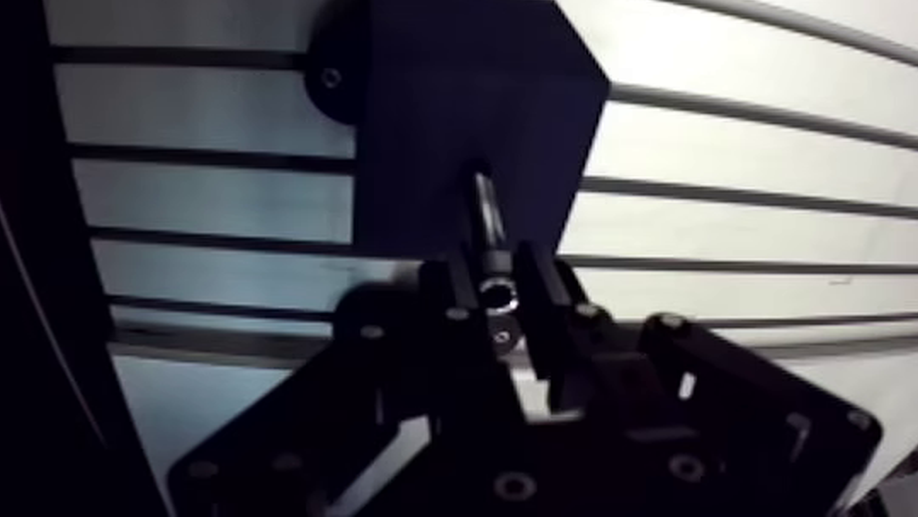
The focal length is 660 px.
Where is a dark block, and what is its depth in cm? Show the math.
Position in the image: (468, 123)
Edge pixels: (358, 121), (600, 119)
Apparent size = sqrt((600 - 358)^2 + (121 - 119)^2) = 242 px
Physical size: about 7.5 cm
Distance = focal length * physical size / apparent size = 660 * 7.5 / 242 = 20.5 cm
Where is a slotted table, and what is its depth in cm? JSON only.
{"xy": [782, 101], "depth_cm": 26.8}
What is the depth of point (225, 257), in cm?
32.3
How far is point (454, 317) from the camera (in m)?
0.134
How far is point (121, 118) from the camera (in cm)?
27.1
